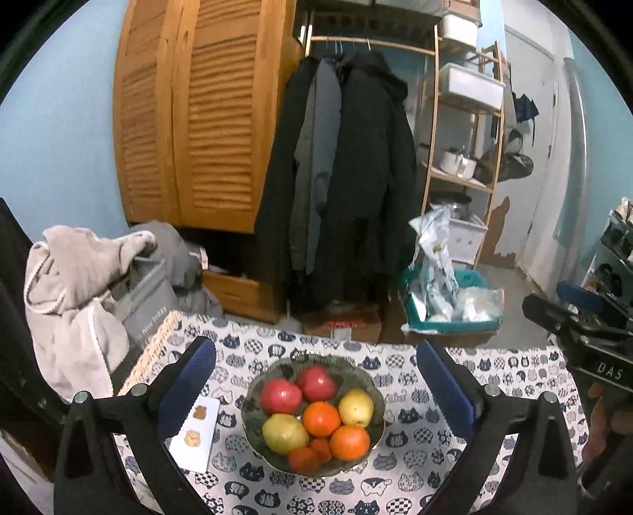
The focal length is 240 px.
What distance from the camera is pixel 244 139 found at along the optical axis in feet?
2.07

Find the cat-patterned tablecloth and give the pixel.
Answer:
(415,467)

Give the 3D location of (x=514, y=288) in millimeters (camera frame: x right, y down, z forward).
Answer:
(1501, 161, 1370)

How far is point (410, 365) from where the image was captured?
454 millimetres

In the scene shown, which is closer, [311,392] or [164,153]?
[311,392]

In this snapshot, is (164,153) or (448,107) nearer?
(164,153)

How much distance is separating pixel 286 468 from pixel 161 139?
98.3cm

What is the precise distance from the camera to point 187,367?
0.269 feet

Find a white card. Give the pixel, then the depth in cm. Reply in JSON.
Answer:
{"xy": [196, 434], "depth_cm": 31.3}

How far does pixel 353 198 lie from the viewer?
0.59 meters

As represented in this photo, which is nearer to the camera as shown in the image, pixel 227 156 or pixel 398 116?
pixel 398 116

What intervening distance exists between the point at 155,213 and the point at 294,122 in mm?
673

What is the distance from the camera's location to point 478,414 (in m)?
0.05

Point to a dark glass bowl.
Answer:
[253, 390]

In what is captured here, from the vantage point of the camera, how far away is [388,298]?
0.84m

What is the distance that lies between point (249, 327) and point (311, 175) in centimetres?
40.1

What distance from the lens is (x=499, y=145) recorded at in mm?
626

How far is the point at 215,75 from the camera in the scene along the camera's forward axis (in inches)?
20.68

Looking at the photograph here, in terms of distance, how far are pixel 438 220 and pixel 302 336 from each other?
522mm

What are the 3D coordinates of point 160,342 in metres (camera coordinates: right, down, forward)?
(-0.351, 0.172, 0.455)
